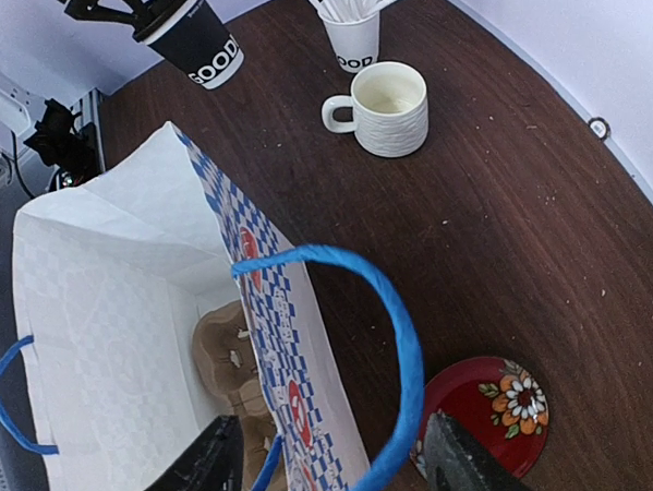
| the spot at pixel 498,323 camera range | 15.0 in. |
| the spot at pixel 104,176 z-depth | 8.0 in. |
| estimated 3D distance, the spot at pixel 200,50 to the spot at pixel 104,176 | 8.2 in. |
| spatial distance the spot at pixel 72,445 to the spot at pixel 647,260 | 24.4 in. |
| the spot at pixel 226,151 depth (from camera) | 20.7 in. |
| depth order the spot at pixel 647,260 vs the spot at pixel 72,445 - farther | The spot at pixel 647,260. |
